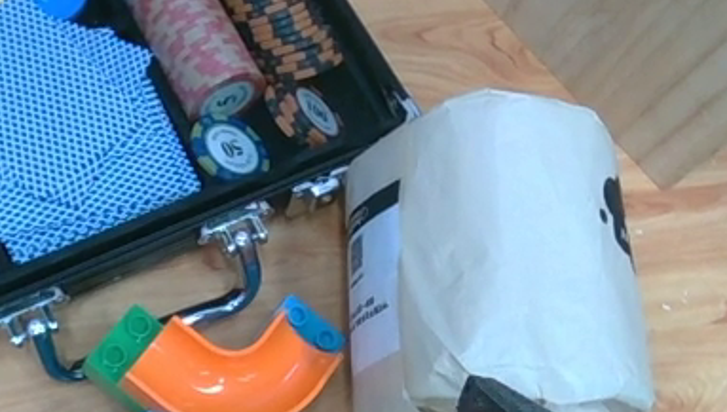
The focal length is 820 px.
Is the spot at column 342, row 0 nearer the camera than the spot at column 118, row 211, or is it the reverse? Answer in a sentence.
Looking at the spot at column 342, row 0 and the spot at column 118, row 211, the camera sits closer to the spot at column 118, row 211.
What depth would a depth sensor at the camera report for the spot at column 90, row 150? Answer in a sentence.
The spot at column 90, row 150 is at a depth of 35.3 centimetres.
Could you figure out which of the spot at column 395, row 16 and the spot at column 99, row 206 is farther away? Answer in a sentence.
Between the spot at column 395, row 16 and the spot at column 99, row 206, the object deeper in the scene is the spot at column 395, row 16.
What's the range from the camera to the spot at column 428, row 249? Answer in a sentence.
The spot at column 428, row 249 lies at roughly 30.1 centimetres from the camera.
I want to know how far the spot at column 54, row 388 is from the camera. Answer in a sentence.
Looking through the camera, the spot at column 54, row 388 is about 33.0 centimetres away.
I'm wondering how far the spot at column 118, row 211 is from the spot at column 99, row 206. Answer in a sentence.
The spot at column 99, row 206 and the spot at column 118, row 211 sit about 0.8 centimetres from each other.
